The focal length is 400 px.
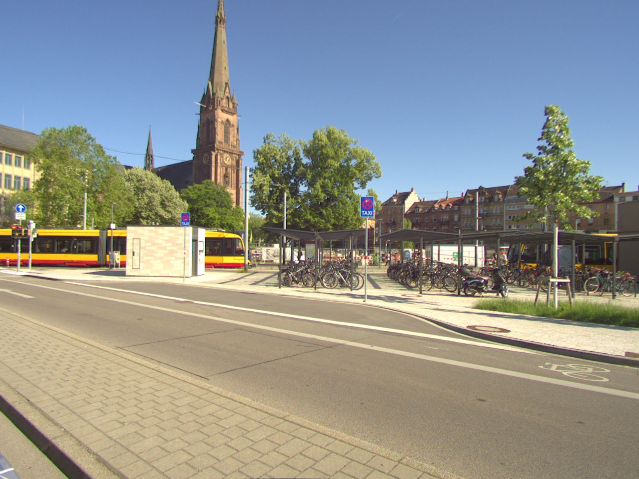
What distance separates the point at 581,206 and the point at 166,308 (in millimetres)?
11249

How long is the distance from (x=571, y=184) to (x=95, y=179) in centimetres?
6355

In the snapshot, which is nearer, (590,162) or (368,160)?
(590,162)

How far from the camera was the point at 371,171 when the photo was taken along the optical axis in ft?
203

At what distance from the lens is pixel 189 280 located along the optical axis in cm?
2097

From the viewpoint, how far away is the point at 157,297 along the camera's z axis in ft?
42.8

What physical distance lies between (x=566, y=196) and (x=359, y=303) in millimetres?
6125

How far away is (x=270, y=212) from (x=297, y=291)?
45.2 m

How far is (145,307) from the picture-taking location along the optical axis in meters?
10.2

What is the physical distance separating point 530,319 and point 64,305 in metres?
12.0

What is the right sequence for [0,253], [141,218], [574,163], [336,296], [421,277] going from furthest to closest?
1. [141,218]
2. [0,253]
3. [421,277]
4. [336,296]
5. [574,163]

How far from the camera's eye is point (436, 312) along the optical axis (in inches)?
424

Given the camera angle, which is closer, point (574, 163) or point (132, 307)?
point (132, 307)

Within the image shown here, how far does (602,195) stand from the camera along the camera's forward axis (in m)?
11.3

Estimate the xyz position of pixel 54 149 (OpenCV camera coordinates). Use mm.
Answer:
(-41828, -13893, 59781)

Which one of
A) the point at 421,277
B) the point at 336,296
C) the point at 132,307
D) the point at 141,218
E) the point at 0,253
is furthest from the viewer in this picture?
the point at 141,218

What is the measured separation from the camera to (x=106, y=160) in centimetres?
6220

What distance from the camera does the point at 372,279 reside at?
23.6 meters

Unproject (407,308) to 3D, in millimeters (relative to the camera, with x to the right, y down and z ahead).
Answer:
(2421, 1861, 11319)

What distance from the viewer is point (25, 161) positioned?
59.7m

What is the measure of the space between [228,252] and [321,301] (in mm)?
22101

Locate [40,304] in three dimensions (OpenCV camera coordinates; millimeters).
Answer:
(-7606, 1731, 10314)

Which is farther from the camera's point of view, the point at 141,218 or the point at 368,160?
the point at 141,218
